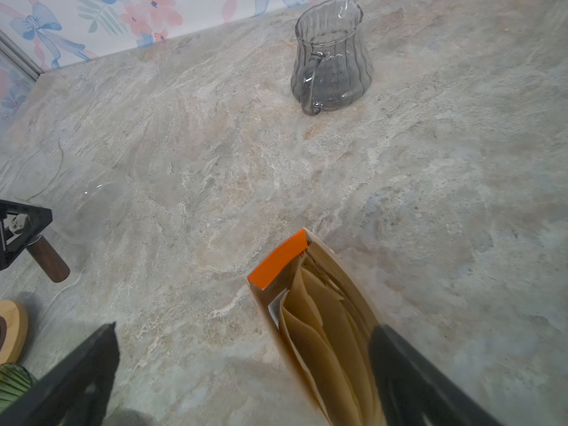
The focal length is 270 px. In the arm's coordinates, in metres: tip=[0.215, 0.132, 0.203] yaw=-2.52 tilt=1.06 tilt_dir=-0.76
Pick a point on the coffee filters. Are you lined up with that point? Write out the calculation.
Coffee filters: pixel (321, 332)
Going straight down, the gripper lands at: (284, 350)
Gap right in the picture ≈ 0.022 m
Gap up in the picture ≈ 0.009 m
Picture right, in the arm's axes = (cos(yaw), sin(yaw)) = (cos(-2.52), sin(-2.52)) = (-0.813, -0.582)
Picture up, in the arm's axes = (-sin(yaw), cos(yaw)) = (0.582, -0.813)
Move = gap right × picture right + gap up × picture up = 0.022 × (-0.813, -0.582) + 0.009 × (0.582, -0.813) = (-0.013, -0.020) m
Goal = tip + move = (0.215, 0.132) + (-0.013, -0.020) = (0.202, 0.112) m
Length of the move = √((-0.013)² + (-0.020)²) = 0.024 m
Lined up (within 0.02 m)? 0.024 ≥ 0.02, so no
